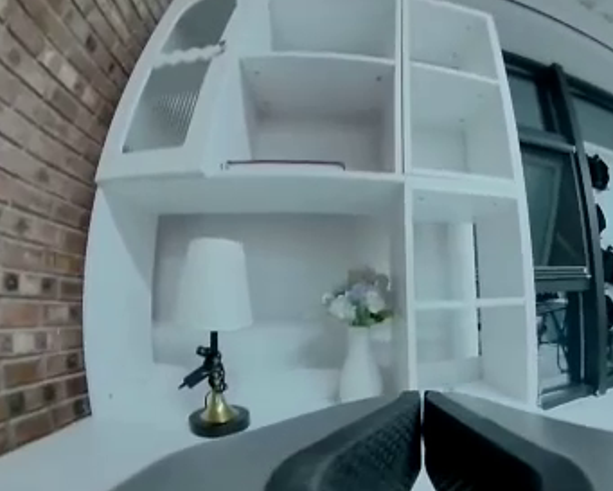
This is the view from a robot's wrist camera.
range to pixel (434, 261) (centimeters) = 76.5
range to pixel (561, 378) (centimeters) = 97.8
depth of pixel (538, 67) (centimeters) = 119.3
